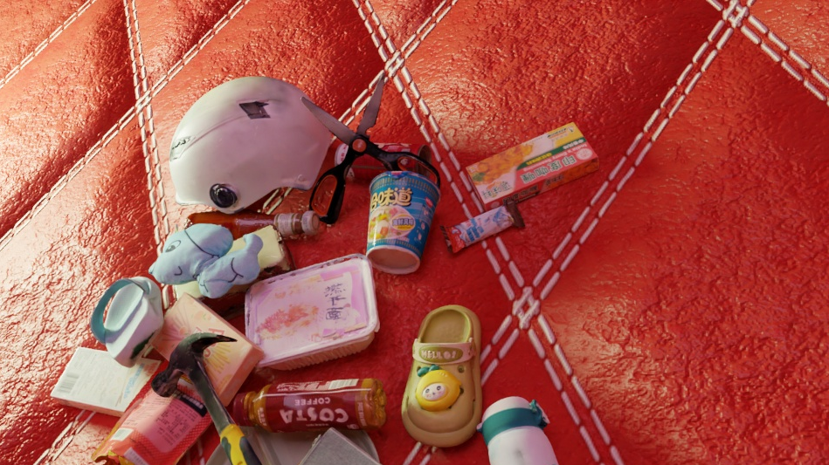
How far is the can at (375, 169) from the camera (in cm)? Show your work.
Endpoints: (333, 162), (433, 161)
True size ≈ 14.3 cm
Size in pixels = √((433 - 333)² + (162 - 161)²) = 100 px
Focal length ≈ 800 px
Distance = focal length × true size / size in pixels = 800 × 14.3 / 100 = 114.4 cm
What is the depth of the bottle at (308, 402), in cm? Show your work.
Endpoints: (230, 411), (385, 402)
True size ≈ 17.9 cm
Size in pixels = √((385 - 230)² + (411 - 402)²) = 155 px
Distance = focal length × true size / size in pixels = 800 × 17.9 / 155 = 92.4 cm
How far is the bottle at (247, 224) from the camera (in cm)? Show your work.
Endpoints: (192, 224), (321, 222)
True size ≈ 18.8 cm
Size in pixels = √((321 - 192)² + (224 - 222)²) = 129 px
Distance = focal length × true size / size in pixels = 800 × 18.8 / 129 = 116.6 cm
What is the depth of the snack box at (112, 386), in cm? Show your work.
Endpoints: (50, 396), (161, 361)
True size ≈ 16.0 cm
Size in pixels = √((161 - 50)² + (396 - 361)²) = 116 px
Distance = focal length × true size / size in pixels = 800 × 16.0 / 116 = 110.3 cm
